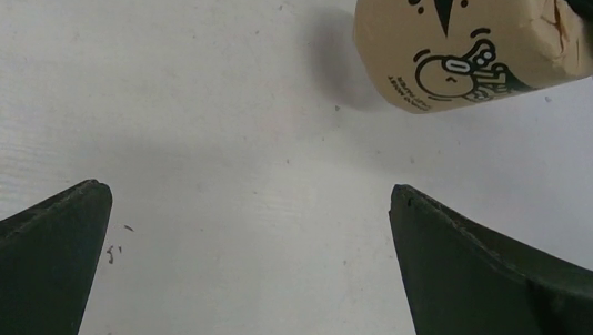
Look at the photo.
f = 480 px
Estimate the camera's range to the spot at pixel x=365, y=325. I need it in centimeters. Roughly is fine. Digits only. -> 35
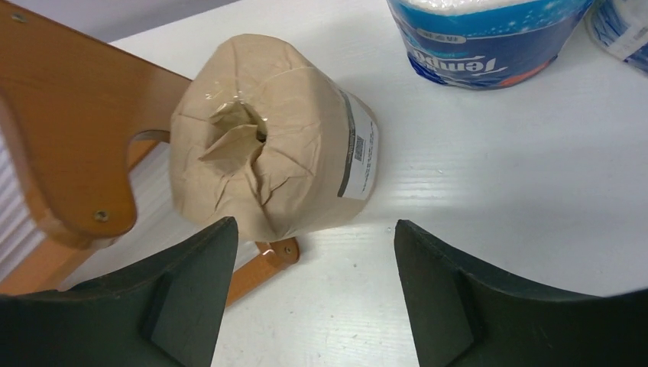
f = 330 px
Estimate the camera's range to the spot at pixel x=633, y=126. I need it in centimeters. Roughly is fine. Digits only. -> 20
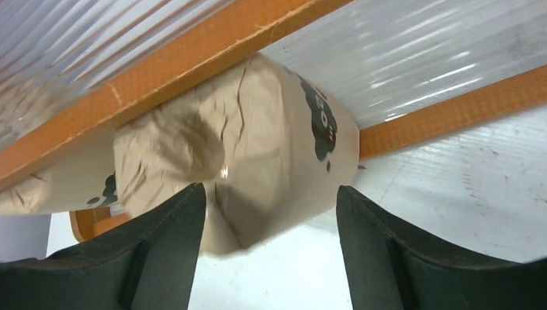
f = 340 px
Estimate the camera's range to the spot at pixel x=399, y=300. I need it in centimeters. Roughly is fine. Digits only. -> 7
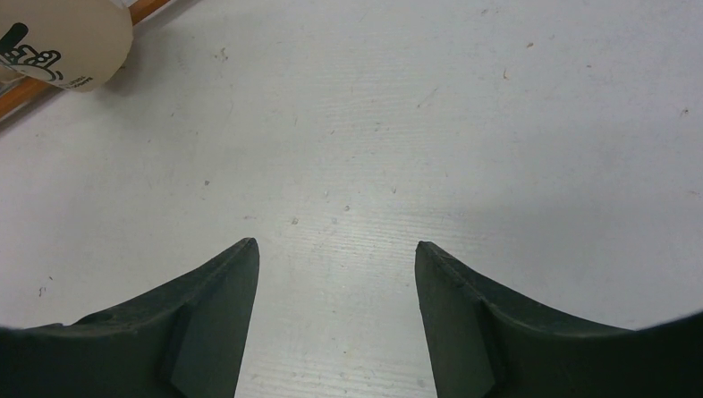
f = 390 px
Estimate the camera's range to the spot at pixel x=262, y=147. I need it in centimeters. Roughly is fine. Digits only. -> 33
